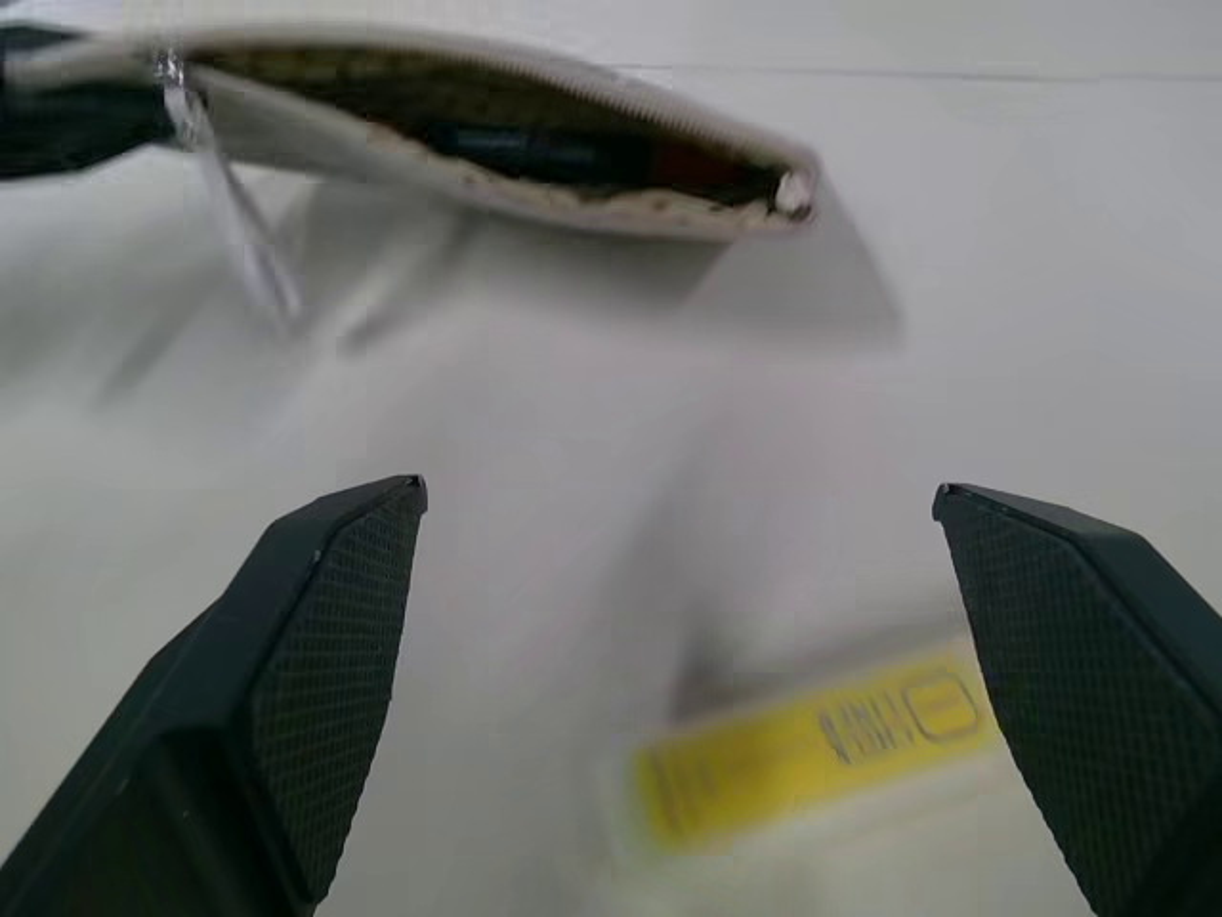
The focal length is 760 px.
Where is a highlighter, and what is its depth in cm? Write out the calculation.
Pixel: (812, 751)
Opposite edges: (791, 697), (828, 799)
Apparent size = √((828 − 791)² + (799 − 697)²) = 109 px
Actual size ≈ 1.9 cm
Distance from the camera = focal length × actual size ÷ apparent size = 760 × 1.9 ÷ 109 = 13.2 cm
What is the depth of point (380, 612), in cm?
8.5
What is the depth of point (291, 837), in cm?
6.2
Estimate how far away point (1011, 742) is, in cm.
8.3
